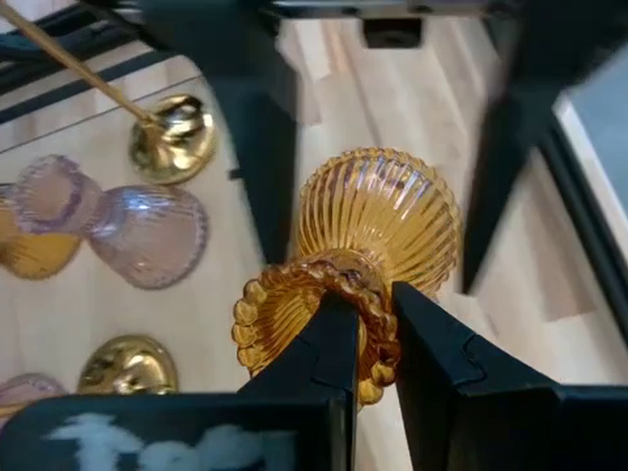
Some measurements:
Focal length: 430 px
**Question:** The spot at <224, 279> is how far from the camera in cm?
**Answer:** 27.0 centimetres

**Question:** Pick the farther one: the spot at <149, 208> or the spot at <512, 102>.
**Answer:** the spot at <149, 208>

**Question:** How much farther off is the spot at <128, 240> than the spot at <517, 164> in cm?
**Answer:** 13.7 centimetres

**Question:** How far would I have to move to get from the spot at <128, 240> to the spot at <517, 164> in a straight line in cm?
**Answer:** 21.5 centimetres

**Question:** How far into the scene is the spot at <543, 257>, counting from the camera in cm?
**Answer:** 35.4 centimetres

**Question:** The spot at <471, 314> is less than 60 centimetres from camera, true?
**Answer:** yes

